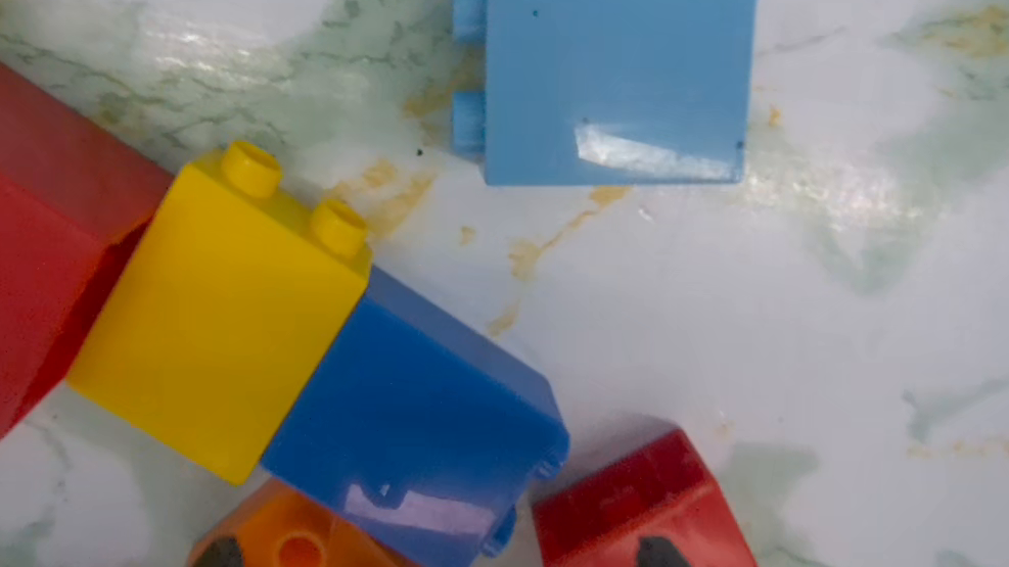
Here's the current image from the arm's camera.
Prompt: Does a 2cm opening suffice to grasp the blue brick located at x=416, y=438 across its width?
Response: no

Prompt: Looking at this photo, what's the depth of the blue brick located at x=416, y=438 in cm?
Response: 10.9

